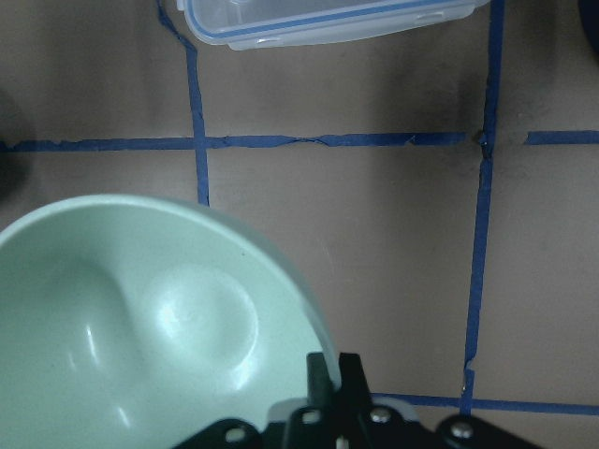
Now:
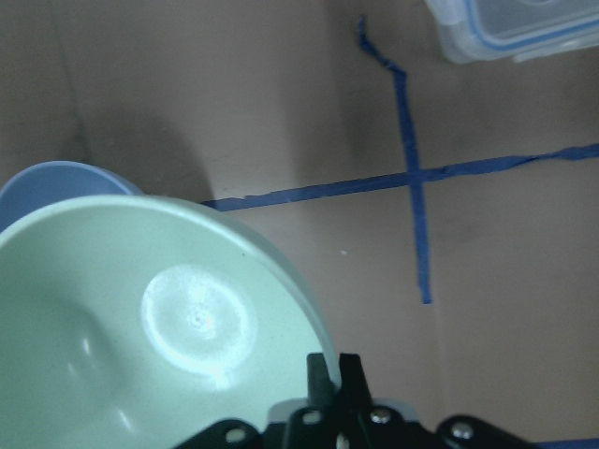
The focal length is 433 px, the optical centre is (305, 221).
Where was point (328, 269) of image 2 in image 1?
hidden
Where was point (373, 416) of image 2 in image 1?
on the gripper
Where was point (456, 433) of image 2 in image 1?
on the gripper
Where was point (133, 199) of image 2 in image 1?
moved
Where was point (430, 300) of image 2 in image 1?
hidden
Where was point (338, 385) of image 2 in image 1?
on the gripper
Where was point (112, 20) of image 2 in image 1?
out of view
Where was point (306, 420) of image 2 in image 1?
on the gripper
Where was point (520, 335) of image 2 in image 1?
hidden
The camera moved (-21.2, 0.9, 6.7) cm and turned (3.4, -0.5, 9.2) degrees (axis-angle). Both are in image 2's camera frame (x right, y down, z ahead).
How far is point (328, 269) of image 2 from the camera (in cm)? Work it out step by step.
Match in image 1: hidden, so can't triangulate
Depth: about 33.9 cm
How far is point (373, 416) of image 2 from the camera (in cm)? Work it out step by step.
Match in image 1: it moves with the camera, so can't triangulate
Depth: about 11.2 cm
